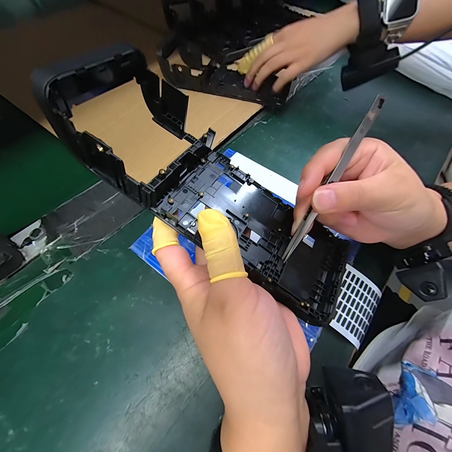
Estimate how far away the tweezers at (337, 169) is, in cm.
14.7
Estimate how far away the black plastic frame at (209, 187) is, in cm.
14.9
